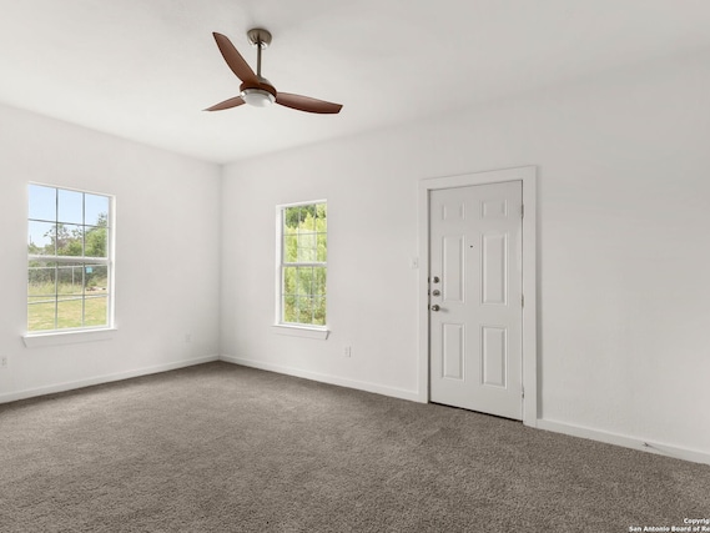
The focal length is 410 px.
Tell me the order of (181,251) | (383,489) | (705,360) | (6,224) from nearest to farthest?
1. (383,489)
2. (705,360)
3. (6,224)
4. (181,251)

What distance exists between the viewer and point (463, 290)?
3.82 m

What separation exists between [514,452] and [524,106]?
272 cm

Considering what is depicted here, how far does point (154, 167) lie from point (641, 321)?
5.17m

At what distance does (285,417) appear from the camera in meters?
3.51

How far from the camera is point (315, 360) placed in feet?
15.7

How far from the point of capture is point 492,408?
12.0 ft

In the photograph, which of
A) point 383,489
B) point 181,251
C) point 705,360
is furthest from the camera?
point 181,251

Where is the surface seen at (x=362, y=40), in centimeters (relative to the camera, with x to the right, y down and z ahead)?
(5, -149, 273)

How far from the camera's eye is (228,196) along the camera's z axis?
570cm

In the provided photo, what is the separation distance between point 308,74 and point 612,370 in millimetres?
3180

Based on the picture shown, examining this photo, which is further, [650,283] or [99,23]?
[650,283]

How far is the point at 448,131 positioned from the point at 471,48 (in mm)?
1117

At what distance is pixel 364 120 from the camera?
4.11m

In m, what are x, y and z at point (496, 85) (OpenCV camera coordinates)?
(1.13, -1.45, 3.38)

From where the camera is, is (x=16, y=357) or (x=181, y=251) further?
(x=181, y=251)

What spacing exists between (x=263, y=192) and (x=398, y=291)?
7.55 feet

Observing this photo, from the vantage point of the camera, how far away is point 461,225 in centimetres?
385

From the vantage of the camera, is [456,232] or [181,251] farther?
[181,251]

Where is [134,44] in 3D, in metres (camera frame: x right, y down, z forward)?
(-1.49, -1.49, 2.73)

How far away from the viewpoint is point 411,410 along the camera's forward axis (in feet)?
12.4

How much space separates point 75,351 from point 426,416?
3.64 m

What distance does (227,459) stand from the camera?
8.82 ft
